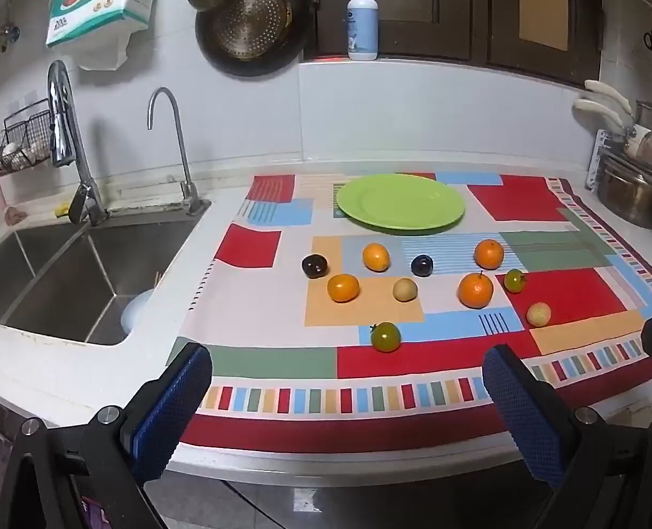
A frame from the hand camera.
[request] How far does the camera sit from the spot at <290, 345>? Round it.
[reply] 13 inches.
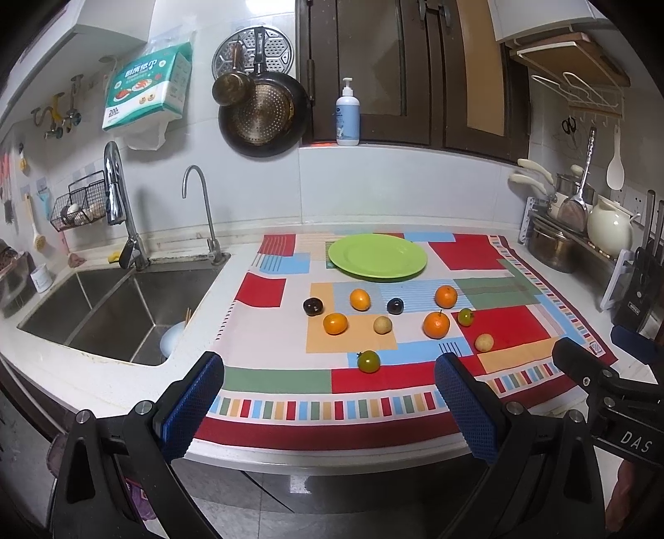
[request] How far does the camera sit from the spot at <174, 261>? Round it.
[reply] 25 inches.
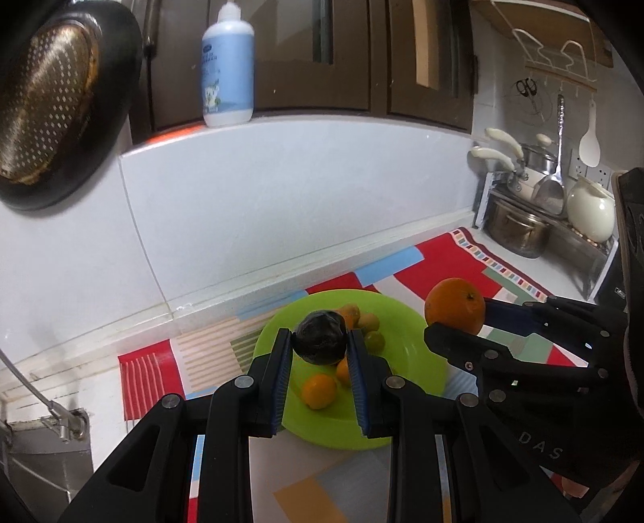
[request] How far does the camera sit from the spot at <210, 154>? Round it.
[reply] 9 inches.
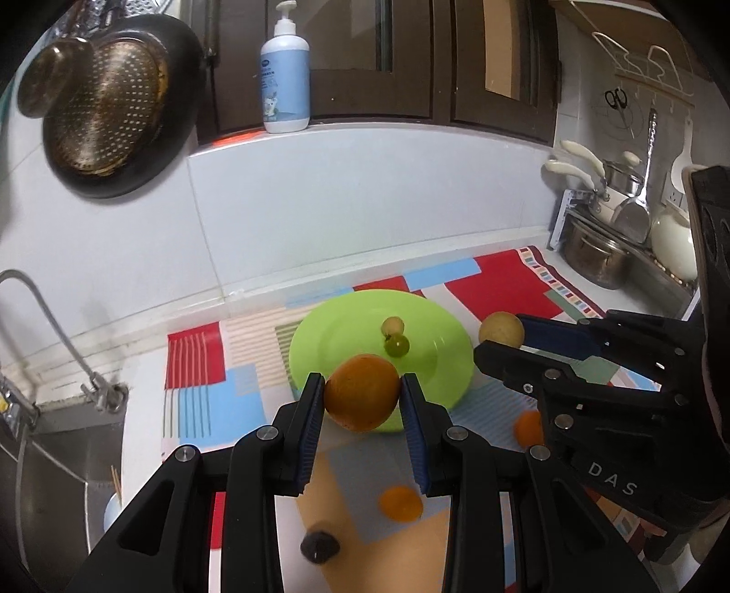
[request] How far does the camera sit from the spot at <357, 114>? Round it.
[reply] 14 inches.
